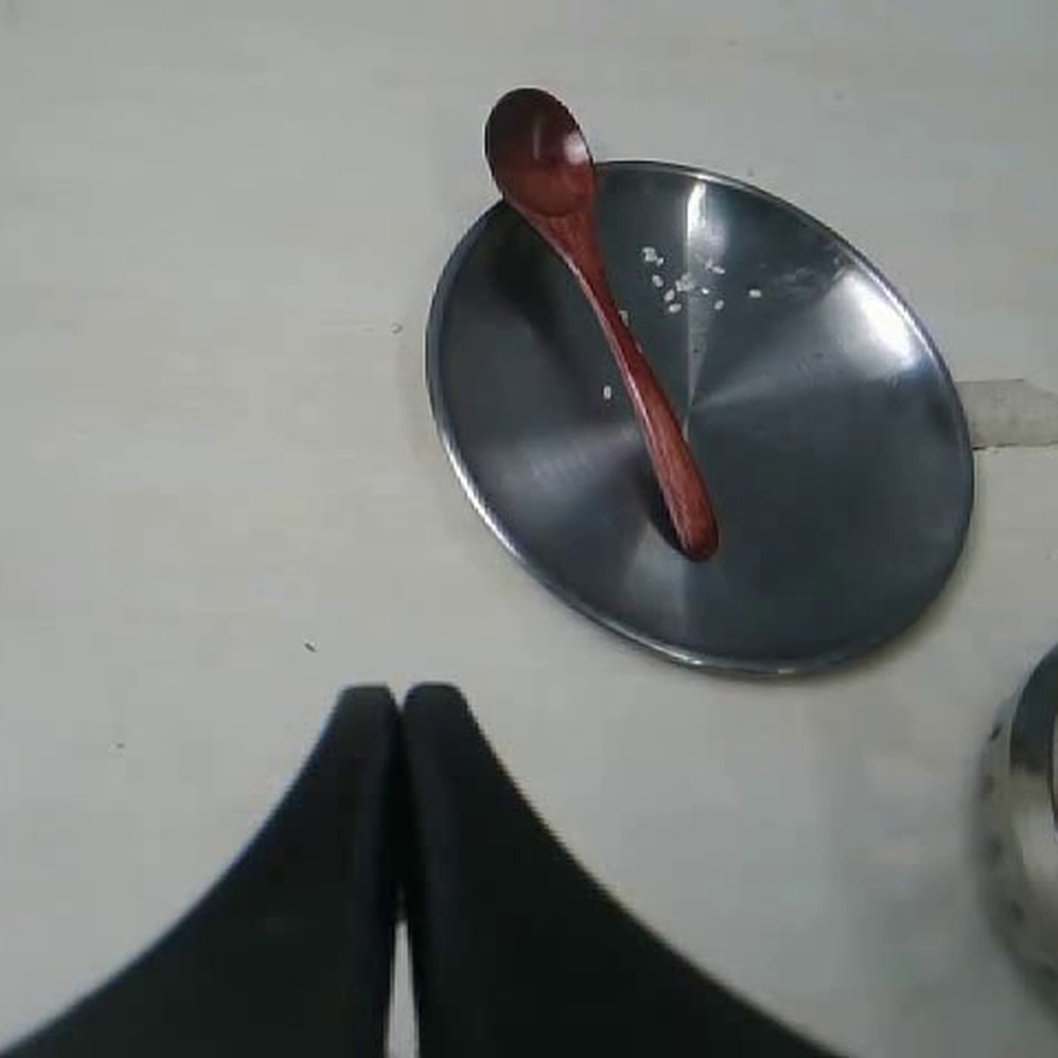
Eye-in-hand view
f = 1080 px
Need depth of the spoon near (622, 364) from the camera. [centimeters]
36.8

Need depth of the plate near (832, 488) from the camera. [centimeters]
38.0

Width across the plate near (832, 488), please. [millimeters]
200

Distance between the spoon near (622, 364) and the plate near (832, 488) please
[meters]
0.087

